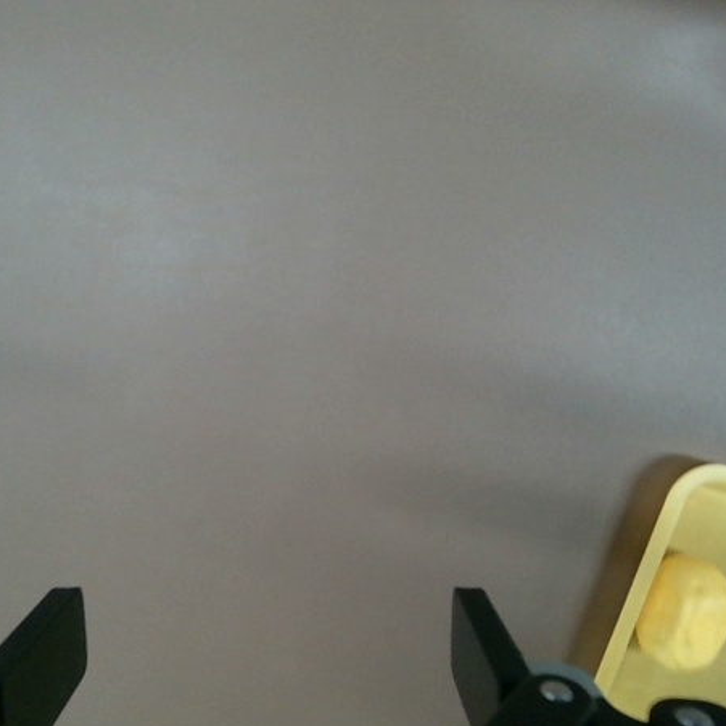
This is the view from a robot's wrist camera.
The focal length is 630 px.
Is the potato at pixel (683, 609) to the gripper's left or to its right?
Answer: Right.
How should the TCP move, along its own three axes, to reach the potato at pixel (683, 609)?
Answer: Right: 11.8 inches / down: 5.2 inches / forward: 12.0 inches.
